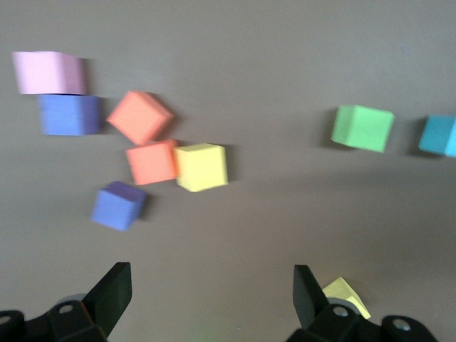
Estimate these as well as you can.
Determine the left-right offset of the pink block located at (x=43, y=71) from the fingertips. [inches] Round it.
About 11 inches left, I think.
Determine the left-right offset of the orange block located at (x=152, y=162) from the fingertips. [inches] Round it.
About 5 inches left, I think.
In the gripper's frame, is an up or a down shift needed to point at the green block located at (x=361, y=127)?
For pointing at the green block located at (x=361, y=127), the required vertical shift in the gripper's frame is up.
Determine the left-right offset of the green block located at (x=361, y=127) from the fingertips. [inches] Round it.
About 8 inches right, I think.
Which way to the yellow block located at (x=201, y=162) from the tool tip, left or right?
Confirmed: left.
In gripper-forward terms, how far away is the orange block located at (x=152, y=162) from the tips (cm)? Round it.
About 29 centimetres along the axis.
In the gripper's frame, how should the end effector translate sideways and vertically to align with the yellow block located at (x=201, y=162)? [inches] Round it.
Move the gripper 1 inch left and 2 inches up.
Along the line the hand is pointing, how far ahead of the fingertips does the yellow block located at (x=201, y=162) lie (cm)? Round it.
Looks like 27 centimetres.
